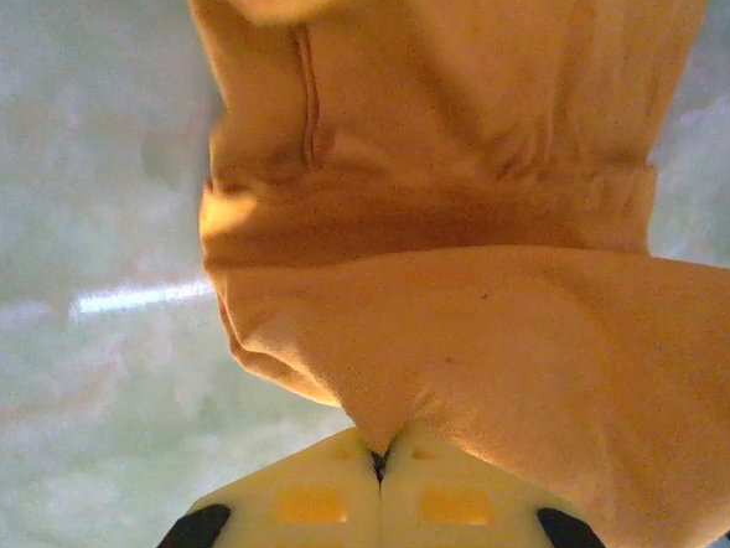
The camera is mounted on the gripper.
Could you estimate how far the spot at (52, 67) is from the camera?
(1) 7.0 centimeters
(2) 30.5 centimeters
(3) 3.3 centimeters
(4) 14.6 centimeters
(4) 14.6 centimeters
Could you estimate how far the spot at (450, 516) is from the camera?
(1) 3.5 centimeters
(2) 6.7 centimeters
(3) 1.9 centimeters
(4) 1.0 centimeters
(2) 6.7 centimeters
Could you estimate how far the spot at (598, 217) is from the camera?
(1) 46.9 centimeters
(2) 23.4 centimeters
(2) 23.4 centimeters
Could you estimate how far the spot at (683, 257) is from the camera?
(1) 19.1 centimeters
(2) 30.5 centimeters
(2) 30.5 centimeters
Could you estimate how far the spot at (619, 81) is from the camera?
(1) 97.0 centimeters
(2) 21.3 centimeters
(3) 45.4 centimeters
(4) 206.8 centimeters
(2) 21.3 centimeters
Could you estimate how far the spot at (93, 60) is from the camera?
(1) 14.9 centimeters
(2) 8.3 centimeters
(1) 14.9 centimeters
